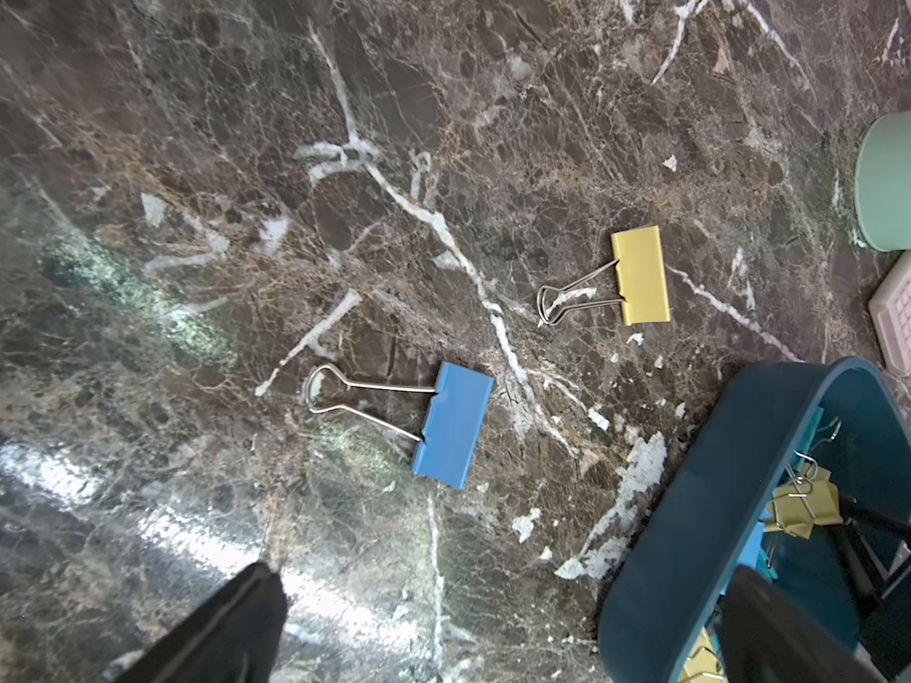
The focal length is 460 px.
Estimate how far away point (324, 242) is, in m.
0.192
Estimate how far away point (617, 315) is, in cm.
26.8
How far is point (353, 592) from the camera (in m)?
0.211
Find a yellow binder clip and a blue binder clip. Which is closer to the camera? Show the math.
Yellow binder clip: pixel (637, 246), depth ≈ 25.2 cm
Blue binder clip: pixel (455, 413), depth ≈ 21.2 cm
Comparison: 21.2 < 25.2
Closer to the camera: blue binder clip
